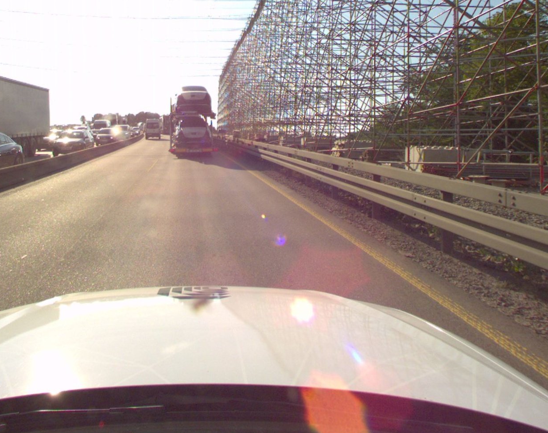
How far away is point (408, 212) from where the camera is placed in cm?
605

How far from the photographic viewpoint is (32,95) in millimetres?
21312

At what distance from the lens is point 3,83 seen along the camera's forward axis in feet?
56.7

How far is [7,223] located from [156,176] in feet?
22.5

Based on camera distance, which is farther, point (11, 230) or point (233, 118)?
point (233, 118)

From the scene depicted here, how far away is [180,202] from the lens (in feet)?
28.6

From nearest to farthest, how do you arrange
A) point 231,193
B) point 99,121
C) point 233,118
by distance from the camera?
point 231,193
point 99,121
point 233,118

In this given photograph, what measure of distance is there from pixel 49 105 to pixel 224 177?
703 inches

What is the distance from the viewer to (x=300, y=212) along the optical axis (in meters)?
7.98

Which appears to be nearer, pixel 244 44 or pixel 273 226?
pixel 273 226

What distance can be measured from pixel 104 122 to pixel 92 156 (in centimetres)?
3528

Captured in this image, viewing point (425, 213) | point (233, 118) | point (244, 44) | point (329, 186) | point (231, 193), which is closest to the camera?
point (425, 213)

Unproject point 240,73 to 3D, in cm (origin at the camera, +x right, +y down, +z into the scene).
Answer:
(-515, -2196, 6549)

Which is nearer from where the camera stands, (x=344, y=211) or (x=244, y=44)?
(x=344, y=211)

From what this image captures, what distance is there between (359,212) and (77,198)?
5.80 meters

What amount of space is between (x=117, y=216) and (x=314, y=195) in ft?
14.5

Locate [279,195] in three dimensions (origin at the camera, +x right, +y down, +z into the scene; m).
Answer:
(0.08, -0.47, 9.82)

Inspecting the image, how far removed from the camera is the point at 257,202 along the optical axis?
885cm

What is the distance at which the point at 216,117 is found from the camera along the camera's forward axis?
22.6 meters

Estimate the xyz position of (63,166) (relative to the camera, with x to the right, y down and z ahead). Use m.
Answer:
(-8.02, -1.72, 15.26)

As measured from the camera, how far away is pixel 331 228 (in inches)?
269

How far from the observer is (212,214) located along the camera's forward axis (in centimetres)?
761

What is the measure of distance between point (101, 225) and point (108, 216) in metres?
0.70
